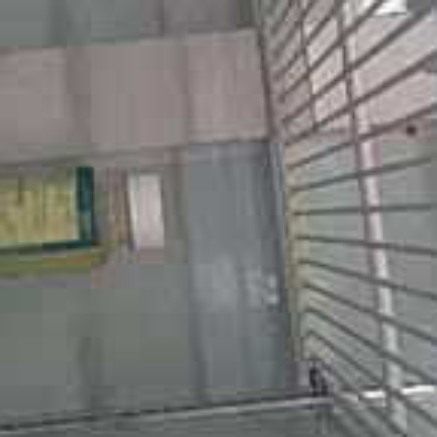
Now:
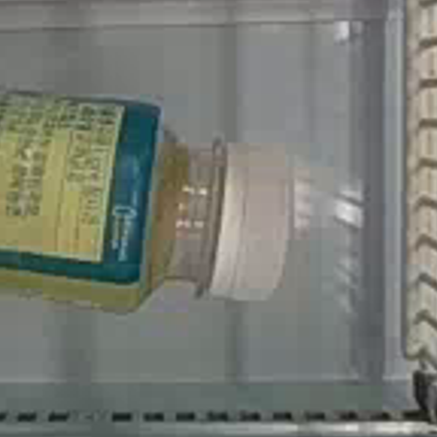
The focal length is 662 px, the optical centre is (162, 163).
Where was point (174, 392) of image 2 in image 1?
[161, 403]
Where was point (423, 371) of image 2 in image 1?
[313, 367]
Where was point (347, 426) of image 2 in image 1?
[269, 404]
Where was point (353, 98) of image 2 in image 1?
[256, 202]
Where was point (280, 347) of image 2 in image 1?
[228, 369]
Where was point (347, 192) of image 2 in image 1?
[260, 262]
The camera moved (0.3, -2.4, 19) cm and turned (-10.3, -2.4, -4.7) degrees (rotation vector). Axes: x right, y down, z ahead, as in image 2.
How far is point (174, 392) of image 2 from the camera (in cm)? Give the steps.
Same point in image 1: (161, 403)
Lens distortion: small
Without the rotation = (161, 403) rotated by (10.3, 2.4, 4.7) degrees = (174, 276)
Disparity in y = 276 - 392 = -116 px
Pixels from centre = 276 - 163 = 113 px
Depth = (focal length · move down - pixels from centre · move ahead) / disparity = (662 · (-2.4) - 113 · 19) / (-116) = (-1588.8 - 2147) / (-116) = -3735.8 / (-116) = 32.2 cm
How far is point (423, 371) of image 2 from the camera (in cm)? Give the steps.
Same point in image 1: (313, 367)
Lens distortion: small
Without the rotation = (313, 367) rotated by (10.3, 2.4, 4.7) degrees = (324, 256)
Disparity in y = 256 - 371 = -115 px
Pixels from centre = 256 - 163 = 93 px
Depth = (focal length · move down - pixels from centre · move ahead) / disparity = (662 · (-2.4) - 93 · 19) / (-115) = (-1588.8 - 1767) / (-115) = -3355.8 / (-115) = 29.2 cm
